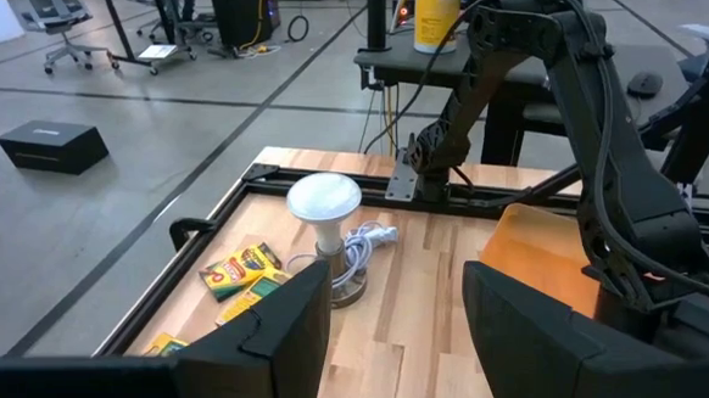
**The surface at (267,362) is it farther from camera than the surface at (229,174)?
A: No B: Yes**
A

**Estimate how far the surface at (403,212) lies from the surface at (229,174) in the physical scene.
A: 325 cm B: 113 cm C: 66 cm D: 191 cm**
D

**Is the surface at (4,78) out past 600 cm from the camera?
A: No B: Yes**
A

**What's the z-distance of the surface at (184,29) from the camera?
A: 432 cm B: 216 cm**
A

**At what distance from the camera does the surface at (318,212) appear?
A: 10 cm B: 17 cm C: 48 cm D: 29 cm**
C

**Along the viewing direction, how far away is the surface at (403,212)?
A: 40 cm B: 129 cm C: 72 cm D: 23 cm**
C

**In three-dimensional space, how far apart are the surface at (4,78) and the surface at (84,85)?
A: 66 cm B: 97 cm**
B

